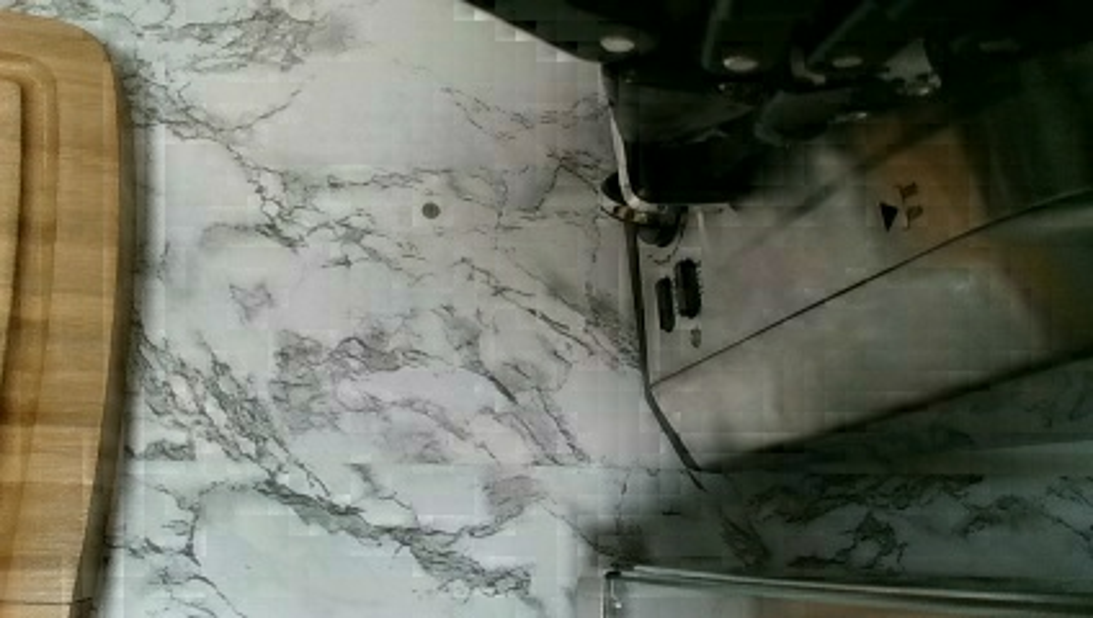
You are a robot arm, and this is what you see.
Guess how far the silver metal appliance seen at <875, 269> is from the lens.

Approx. 15.0 centimeters

